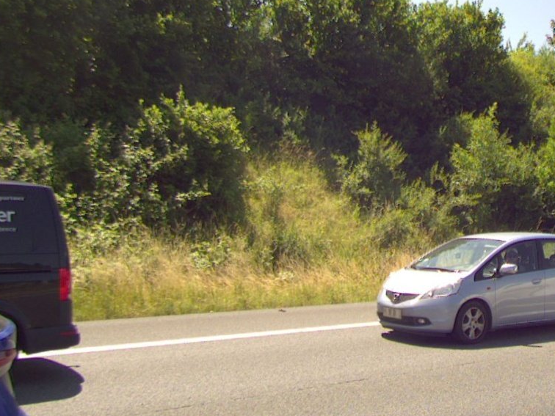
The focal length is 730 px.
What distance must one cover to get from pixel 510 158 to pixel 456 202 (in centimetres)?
543

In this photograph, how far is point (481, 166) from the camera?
918 inches

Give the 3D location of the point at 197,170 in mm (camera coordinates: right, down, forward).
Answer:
(-2196, -1003, 21432)

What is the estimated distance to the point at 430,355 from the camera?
857cm

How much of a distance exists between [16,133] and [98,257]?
600 centimetres

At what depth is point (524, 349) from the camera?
883cm

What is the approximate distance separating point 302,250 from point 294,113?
8.90 meters

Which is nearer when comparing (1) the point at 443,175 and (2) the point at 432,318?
(2) the point at 432,318

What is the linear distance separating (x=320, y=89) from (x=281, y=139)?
357 cm

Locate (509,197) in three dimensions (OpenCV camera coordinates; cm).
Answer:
(870, -40, 2649)

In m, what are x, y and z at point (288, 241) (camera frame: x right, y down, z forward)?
(0.32, 0.86, 19.34)

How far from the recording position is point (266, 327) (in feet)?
36.7

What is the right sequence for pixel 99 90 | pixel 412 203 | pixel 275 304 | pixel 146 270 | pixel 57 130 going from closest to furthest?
1. pixel 275 304
2. pixel 146 270
3. pixel 57 130
4. pixel 412 203
5. pixel 99 90

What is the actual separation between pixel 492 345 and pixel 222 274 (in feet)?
24.5

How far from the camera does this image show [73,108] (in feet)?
76.0

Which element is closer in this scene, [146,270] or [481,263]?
[481,263]

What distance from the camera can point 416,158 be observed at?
29217 mm

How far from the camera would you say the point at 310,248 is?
19123 millimetres

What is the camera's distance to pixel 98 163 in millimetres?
20834

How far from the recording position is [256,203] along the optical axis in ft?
73.2

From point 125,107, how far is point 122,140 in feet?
6.04

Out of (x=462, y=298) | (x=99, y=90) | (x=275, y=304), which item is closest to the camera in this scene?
(x=462, y=298)

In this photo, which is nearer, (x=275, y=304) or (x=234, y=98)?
(x=275, y=304)
